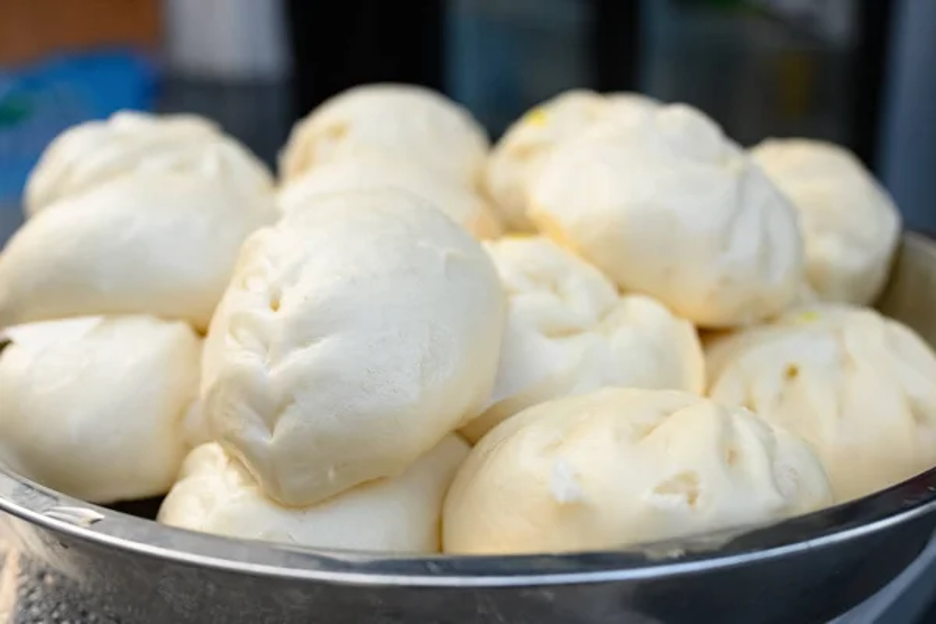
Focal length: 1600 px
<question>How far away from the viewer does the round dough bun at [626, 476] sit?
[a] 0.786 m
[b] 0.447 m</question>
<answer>b</answer>
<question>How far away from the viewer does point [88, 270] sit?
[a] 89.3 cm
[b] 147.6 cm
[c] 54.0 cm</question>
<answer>c</answer>
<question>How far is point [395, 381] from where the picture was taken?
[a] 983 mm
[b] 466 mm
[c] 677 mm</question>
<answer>b</answer>
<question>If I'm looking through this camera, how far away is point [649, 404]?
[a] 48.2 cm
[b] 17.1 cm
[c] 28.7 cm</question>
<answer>a</answer>
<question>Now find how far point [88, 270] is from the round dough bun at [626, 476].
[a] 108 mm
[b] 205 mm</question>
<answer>b</answer>
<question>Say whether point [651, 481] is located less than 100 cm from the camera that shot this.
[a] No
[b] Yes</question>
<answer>b</answer>
